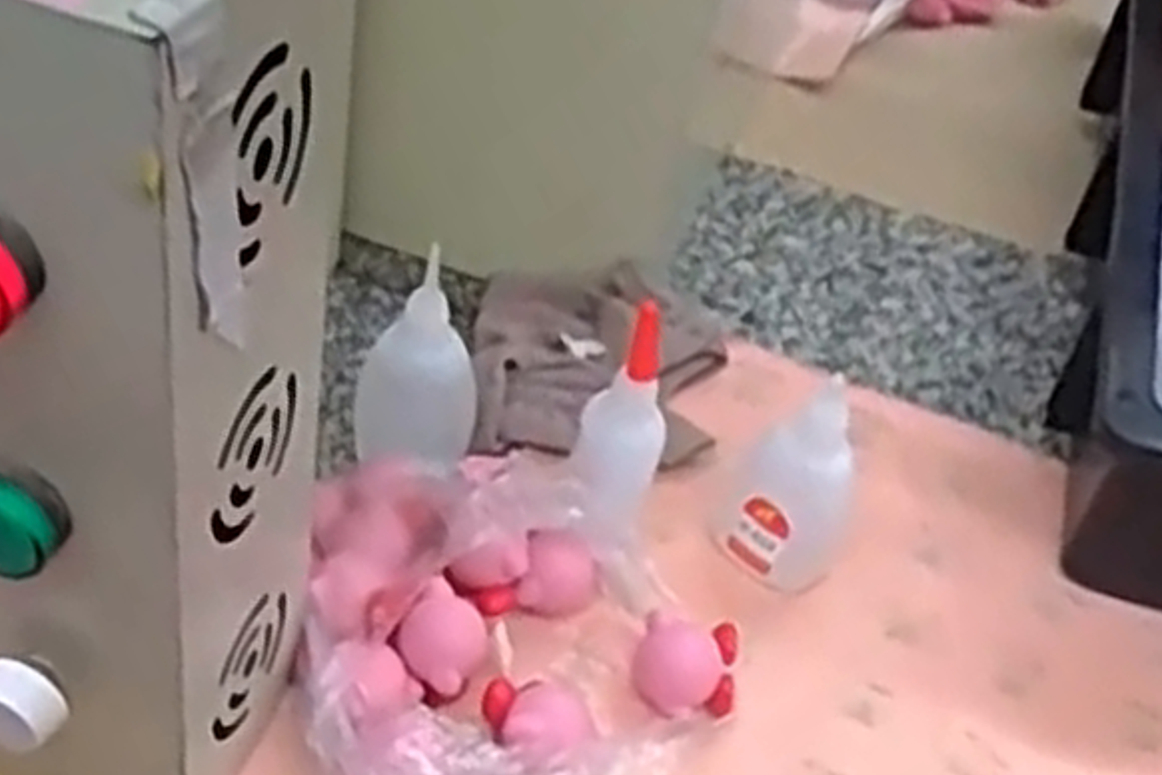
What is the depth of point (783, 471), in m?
0.535
